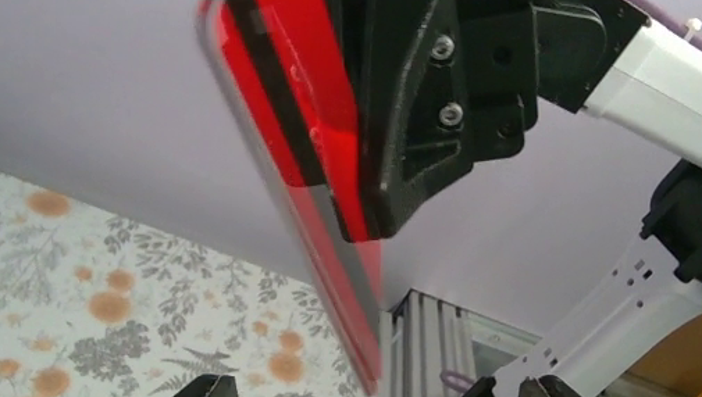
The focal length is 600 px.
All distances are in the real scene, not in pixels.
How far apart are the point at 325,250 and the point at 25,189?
0.737 metres

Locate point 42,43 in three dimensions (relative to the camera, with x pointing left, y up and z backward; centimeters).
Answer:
(36.5, 18.3, -71.7)

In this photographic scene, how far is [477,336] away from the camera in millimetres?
842

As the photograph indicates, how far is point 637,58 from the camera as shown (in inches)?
11.49

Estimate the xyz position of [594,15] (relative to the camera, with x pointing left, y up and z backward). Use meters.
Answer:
(-0.105, 0.079, -0.256)

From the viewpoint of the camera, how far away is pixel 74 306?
61.6 cm

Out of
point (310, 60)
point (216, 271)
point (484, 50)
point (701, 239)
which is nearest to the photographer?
point (310, 60)

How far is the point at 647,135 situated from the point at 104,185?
2.245 feet

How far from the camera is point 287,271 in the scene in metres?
0.797

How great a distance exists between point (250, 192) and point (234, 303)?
15.8 cm

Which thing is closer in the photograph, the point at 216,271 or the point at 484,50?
the point at 484,50

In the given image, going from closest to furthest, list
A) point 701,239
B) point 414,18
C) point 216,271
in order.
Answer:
point 414,18, point 701,239, point 216,271

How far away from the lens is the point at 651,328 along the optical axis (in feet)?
1.448

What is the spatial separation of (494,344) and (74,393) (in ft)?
1.766

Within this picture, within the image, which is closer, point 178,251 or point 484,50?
point 484,50

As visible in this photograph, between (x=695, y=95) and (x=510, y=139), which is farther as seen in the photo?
(x=695, y=95)

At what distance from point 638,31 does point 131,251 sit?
0.599m

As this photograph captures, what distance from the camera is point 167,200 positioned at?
2.662 feet

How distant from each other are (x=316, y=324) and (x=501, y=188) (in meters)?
0.291

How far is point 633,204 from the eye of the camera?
30.37 inches

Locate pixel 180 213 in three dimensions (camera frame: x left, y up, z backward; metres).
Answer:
(0.230, -0.020, -0.821)

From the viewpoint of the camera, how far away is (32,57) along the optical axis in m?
0.726

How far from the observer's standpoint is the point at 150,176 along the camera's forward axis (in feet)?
2.611
